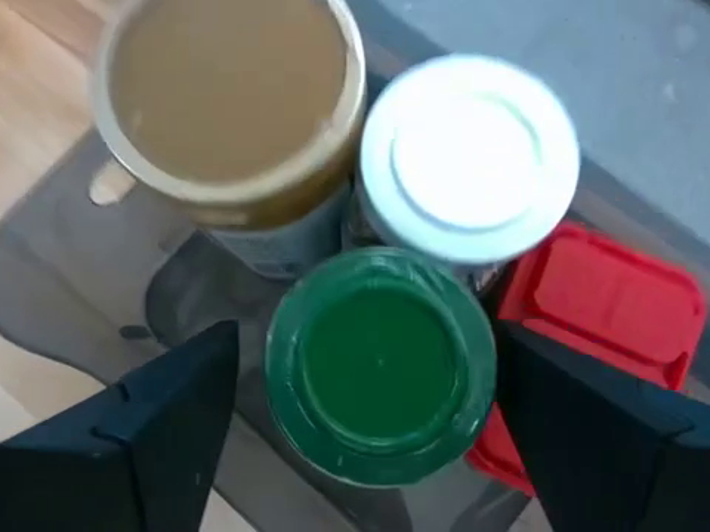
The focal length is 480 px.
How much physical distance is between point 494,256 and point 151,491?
7.2cm

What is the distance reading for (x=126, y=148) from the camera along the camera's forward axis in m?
0.09

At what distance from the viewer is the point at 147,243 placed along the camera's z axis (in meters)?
0.21

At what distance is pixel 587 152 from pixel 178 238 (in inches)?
7.24

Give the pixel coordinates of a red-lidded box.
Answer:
(598,302)

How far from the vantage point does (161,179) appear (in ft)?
0.31

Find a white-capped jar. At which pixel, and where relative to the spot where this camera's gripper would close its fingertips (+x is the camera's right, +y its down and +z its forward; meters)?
[468,147], offset (0.019, -0.043, -0.009)

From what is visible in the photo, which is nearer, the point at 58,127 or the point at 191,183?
the point at 191,183

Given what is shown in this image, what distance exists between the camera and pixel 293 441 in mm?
89

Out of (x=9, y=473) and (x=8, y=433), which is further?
(x=8, y=433)

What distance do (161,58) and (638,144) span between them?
20.3 cm

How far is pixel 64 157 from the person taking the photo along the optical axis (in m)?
0.21

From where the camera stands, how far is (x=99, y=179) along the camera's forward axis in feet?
0.70

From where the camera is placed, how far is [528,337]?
3.80 inches

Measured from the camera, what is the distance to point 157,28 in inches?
3.85

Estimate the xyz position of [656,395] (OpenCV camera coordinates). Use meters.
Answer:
(0.044, 0.019, 0.072)

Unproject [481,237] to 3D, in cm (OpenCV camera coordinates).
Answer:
(2.5, -0.6, 9.9)

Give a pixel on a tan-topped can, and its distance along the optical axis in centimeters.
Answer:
(230, 110), 9.7 centimeters

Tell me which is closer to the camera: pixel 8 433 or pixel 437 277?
pixel 437 277

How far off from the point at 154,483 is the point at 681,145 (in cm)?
24.3
